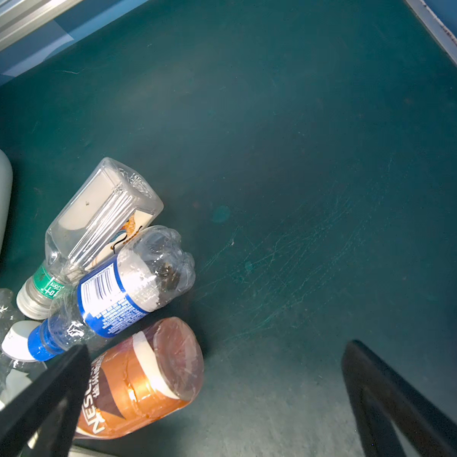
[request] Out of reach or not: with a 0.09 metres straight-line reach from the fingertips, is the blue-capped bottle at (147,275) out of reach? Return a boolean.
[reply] True
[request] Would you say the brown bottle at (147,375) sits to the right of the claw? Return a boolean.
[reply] False
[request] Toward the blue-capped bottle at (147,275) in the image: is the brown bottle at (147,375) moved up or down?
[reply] Up.
